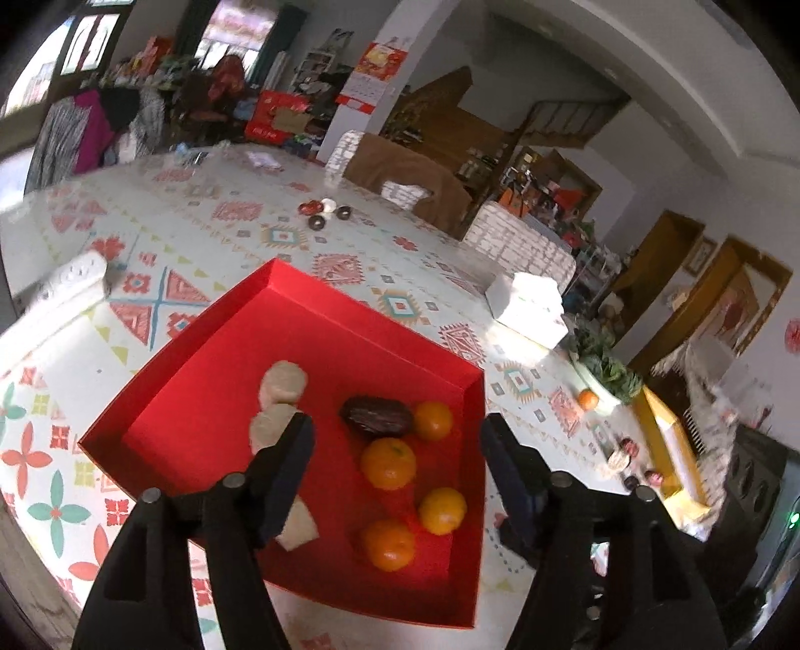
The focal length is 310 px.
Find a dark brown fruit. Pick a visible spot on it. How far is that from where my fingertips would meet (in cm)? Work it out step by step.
Where the fingertips would meet: at (397, 417), depth ≈ 13.1 cm
Dark brown fruit: at (375, 417), depth ≈ 20.3 cm
Forward = object depth − fingertip depth = 20.3 − 13.1 = 7.2 cm
Right of the fingertips ≈ -1.5 cm
Down from the fingertips ≈ 2.0 cm
Distance = √(forward² + right² + down²) = √(7.2² + (-1.5)² + 2.0²) = 7.6 cm
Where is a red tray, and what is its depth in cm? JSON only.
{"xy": [370, 320], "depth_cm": 28.0}
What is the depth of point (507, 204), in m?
2.31
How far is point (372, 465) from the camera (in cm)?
17.7
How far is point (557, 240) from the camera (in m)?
2.52
